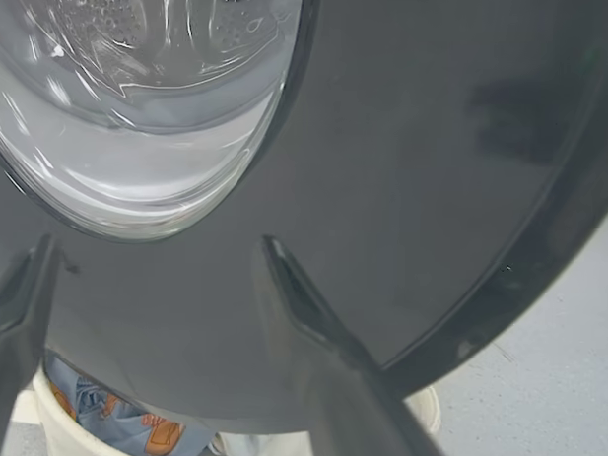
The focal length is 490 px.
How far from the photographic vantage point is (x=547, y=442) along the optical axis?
0.713 metres

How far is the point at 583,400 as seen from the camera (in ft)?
2.593

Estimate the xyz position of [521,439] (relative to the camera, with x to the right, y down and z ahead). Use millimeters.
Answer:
(265, 265, 705)

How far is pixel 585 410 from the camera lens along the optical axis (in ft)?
2.550

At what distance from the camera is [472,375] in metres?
0.763

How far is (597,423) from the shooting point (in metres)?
0.765

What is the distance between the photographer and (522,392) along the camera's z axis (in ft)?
2.521

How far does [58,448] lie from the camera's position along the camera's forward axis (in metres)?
0.330

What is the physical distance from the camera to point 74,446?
0.314 metres

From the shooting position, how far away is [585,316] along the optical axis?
3.108 ft
